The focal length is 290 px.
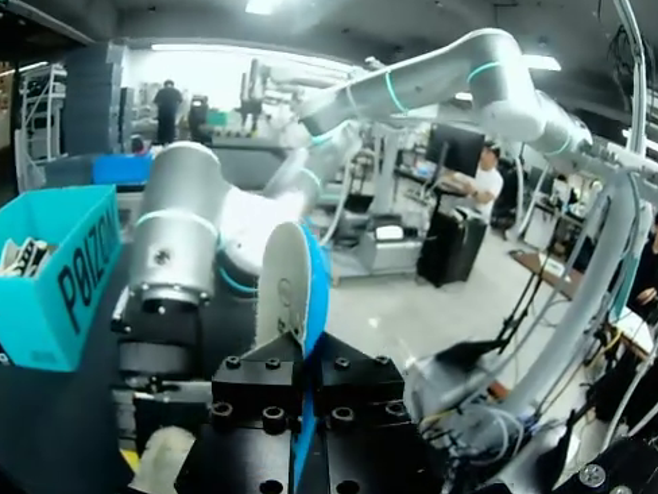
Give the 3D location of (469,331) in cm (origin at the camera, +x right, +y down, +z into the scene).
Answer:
(95.9, 57.5, 170.7)

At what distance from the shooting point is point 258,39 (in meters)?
3.56

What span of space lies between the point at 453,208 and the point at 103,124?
247.8 cm

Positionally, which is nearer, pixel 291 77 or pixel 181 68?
pixel 291 77

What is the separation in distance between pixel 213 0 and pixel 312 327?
4476mm

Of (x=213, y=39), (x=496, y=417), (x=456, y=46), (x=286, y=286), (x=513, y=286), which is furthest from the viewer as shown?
(x=213, y=39)

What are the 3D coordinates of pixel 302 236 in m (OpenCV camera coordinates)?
(-0.010, -0.004, 0.114)

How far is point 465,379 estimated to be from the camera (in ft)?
3.01

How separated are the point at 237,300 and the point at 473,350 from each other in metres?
0.88

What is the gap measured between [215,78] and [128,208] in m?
3.71

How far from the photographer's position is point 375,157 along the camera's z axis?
206.5 centimetres

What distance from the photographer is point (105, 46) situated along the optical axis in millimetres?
929

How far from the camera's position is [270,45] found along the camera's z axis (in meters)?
3.66

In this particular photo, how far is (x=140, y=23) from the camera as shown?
2606 millimetres

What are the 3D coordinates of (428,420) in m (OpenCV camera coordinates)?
(0.377, 0.640, 0.868)

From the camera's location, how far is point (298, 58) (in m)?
3.90

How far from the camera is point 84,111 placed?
3.384ft

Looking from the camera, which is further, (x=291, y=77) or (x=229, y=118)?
(x=229, y=118)

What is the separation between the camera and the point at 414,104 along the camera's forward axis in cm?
50.5

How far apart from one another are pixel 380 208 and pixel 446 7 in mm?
2543

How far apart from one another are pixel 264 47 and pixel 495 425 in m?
5.04

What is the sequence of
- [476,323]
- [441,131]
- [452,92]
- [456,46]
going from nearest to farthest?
[456,46]
[452,92]
[476,323]
[441,131]

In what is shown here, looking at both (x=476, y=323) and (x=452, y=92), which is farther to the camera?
(x=476, y=323)
